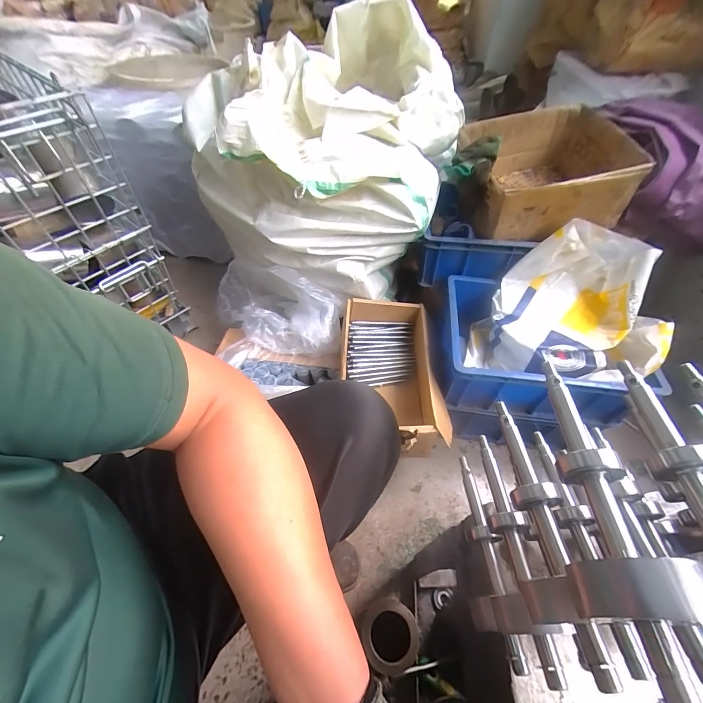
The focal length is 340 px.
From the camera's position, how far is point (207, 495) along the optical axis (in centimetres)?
27.2

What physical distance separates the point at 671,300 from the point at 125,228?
148.3 cm

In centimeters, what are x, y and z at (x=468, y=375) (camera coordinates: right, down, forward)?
(22.8, 4.7, 65.8)

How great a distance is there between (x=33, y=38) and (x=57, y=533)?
1.605 meters

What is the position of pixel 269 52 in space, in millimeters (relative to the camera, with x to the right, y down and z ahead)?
(-189, -690, 780)

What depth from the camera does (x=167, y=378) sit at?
25.3 cm

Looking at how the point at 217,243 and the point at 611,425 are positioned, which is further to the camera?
the point at 217,243

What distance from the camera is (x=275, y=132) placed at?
0.638 meters

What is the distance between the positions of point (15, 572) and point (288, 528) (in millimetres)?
156

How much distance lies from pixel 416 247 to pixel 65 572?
0.930 metres

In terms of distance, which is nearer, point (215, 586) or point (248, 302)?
point (215, 586)

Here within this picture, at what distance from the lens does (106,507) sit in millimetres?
324

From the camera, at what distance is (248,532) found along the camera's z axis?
0.259 meters

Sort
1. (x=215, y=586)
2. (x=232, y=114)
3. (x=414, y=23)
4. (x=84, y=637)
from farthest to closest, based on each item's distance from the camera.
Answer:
(x=414, y=23) → (x=232, y=114) → (x=215, y=586) → (x=84, y=637)

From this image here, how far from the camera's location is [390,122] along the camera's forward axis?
0.677 meters

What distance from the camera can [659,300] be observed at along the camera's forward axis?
100.9cm

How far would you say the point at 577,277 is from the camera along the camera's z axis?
30.23 inches

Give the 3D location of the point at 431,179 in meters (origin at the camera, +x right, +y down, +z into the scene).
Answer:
(0.167, -0.361, 0.711)

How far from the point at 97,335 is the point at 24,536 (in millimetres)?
113

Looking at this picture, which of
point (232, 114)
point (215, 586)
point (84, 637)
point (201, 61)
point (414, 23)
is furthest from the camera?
point (201, 61)

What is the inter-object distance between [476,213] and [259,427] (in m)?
0.728

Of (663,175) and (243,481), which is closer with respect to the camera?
(243,481)

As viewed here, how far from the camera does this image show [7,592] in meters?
0.171
